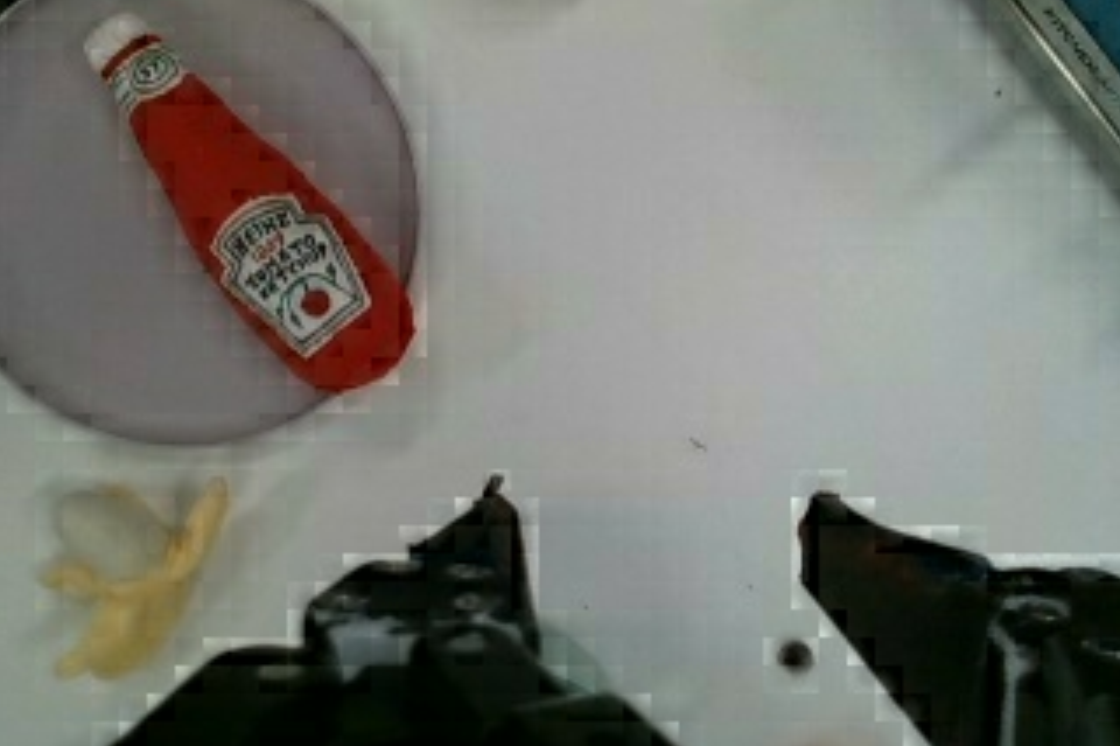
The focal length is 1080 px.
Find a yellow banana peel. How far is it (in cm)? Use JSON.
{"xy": [127, 576], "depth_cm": 52.9}
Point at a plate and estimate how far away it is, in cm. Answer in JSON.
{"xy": [29, 288], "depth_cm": 50.8}
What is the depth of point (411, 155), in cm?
53.0
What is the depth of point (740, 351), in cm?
54.6
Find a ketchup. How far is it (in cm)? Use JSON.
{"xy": [257, 236], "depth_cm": 48.3}
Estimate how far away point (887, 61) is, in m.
0.539
